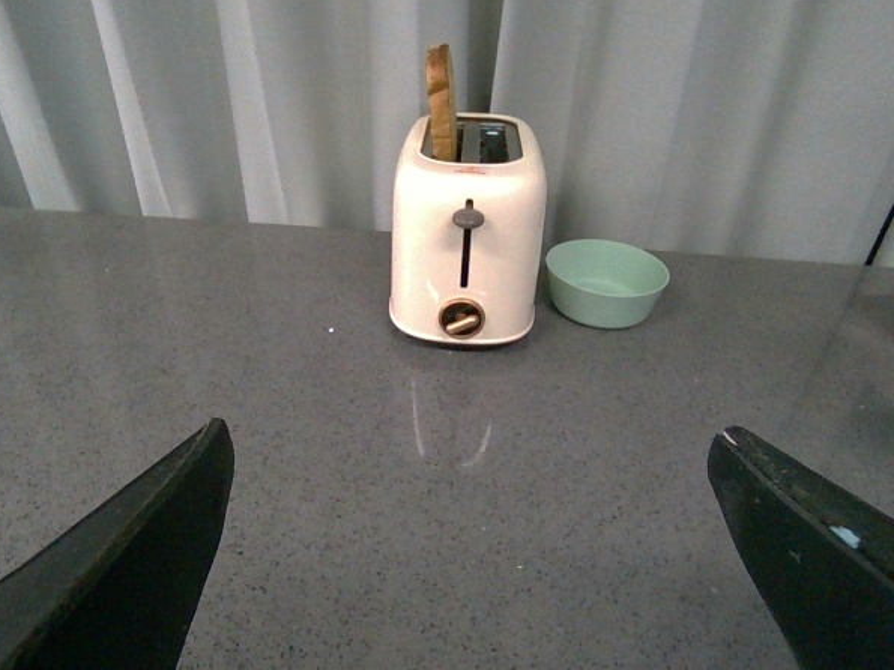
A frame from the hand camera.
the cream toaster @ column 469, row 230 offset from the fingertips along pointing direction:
364 millimetres
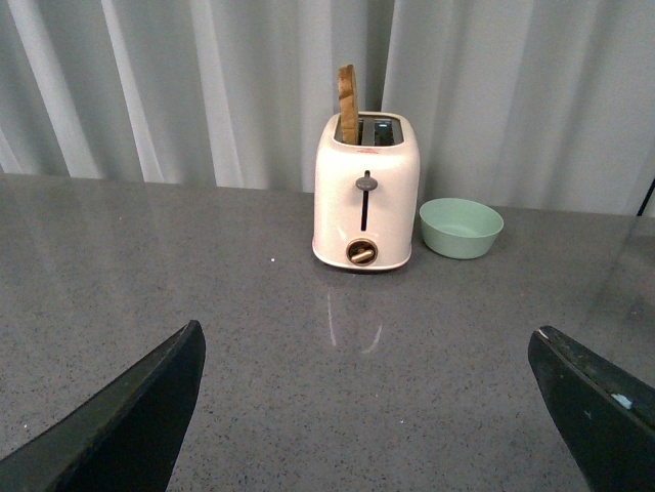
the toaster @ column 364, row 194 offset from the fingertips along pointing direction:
364 millimetres
